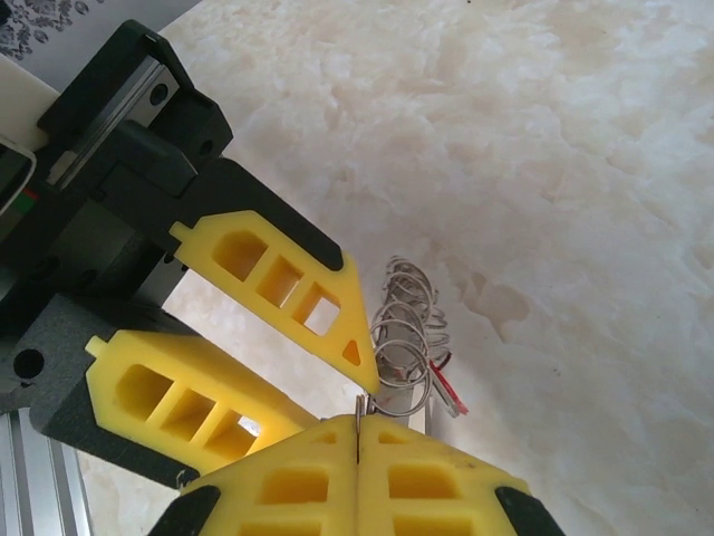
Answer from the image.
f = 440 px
> How far is the table at pixel column 558, row 168 from where the picture was taken?
Approximately 0.280 metres.
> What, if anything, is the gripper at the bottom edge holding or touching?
Its closed yellow fingertips seem to be pinching the end of the coiled metal wire.
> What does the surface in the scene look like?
It is a pale cream surface with a marble-like pattern.
> What's the spatial distance between the spot at pixel column 464, row 83 and the spot at pixel column 399, row 19?
Approximately 0.110 metres.
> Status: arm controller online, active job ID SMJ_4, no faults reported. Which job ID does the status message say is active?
SMJ_4
> Work out how far the spot at pixel column 519, row 262 is from the spot at pixel column 221, row 202.
Approximately 0.204 metres.
> In three-dimensional space, how far apart are the spot at pixel column 643, row 487 and the table at pixel column 558, row 168?
Approximately 0.184 metres.
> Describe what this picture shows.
Two robot grippers with yellow fingers meet near a coiled metal wire with a bit of red on it, above a pale marbled surface.
